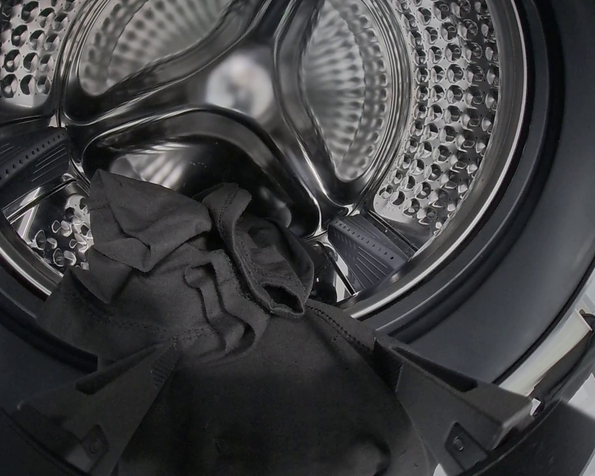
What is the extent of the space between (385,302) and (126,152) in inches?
13.47

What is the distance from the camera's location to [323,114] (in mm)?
259

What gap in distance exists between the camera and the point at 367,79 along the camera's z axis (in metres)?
0.262

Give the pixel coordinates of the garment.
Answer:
(248,383)

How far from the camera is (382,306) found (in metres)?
0.125

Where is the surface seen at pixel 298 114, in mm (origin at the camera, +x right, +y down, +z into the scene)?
(4, -157, 240)

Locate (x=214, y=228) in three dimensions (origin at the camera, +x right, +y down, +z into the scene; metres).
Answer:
(-0.049, -0.006, 0.116)

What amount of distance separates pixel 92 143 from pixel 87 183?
0.188 feet

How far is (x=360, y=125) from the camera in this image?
29.9 centimetres

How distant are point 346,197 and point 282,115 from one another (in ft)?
0.567

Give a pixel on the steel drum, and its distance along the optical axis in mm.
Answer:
(240,81), 189 mm

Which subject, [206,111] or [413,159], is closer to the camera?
[206,111]

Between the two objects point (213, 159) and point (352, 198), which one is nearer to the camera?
point (213, 159)

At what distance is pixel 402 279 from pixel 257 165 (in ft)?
0.750

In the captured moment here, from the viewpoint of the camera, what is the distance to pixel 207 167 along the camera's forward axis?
263 mm

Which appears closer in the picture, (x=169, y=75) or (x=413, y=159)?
(x=169, y=75)

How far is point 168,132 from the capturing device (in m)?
0.208

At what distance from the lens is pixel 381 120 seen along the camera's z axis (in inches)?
11.78

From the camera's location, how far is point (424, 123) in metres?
0.256
